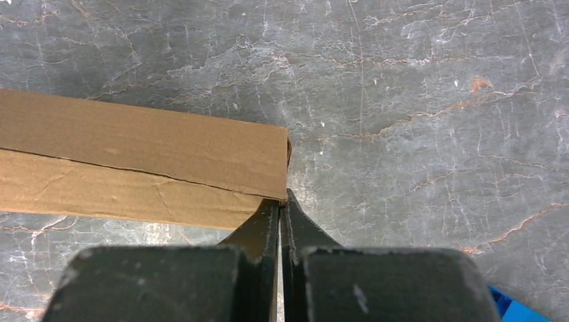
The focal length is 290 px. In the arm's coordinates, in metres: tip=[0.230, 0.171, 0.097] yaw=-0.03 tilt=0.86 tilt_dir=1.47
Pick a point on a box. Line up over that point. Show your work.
Box: at (105, 160)
Where the gripper would land: (273, 179)
Gap right in the picture ~ -0.078 m
Gap up in the picture ~ 0.019 m
Picture right, in the arm's axes = (cos(yaw), sin(yaw)) = (cos(-0.03), sin(-0.03)) = (1.000, -0.030)
Picture up, in the arm's axes = (-sin(yaw), cos(yaw)) = (0.030, 1.000)
Move = gap right * picture right + gap up * picture up = -0.078 * (1.000, -0.030) + 0.019 * (0.030, 1.000) = (-0.077, 0.021) m
Goal = tip + move = (0.230, 0.171) + (-0.077, 0.021) = (0.153, 0.192) m
Distance to move = sqrt((-0.077)**2 + 0.021**2) = 0.080 m
Lined up already (within 0.02 m)? 0.080 >= 0.02, so no
